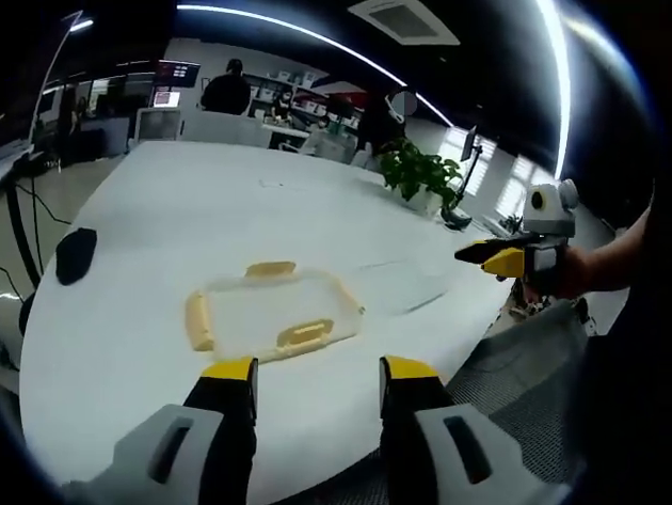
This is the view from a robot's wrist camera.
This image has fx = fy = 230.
[INFO] depth at the point at x=324, y=232: 44.6 cm
[INFO] the point at x=347, y=432 camera depth: 14.7 cm
[INFO] the point at x=328, y=146 observed depth: 288.1 cm
[INFO] the point at x=202, y=220 depth from viewpoint: 33.1 cm
[INFO] spatial distance the point at x=328, y=146 to the point at x=365, y=393: 313.3 cm
[INFO] more remote of the point at x=222, y=381 and the point at x=219, y=328: the point at x=219, y=328
[INFO] range to the point at x=365, y=393: 18.7 cm
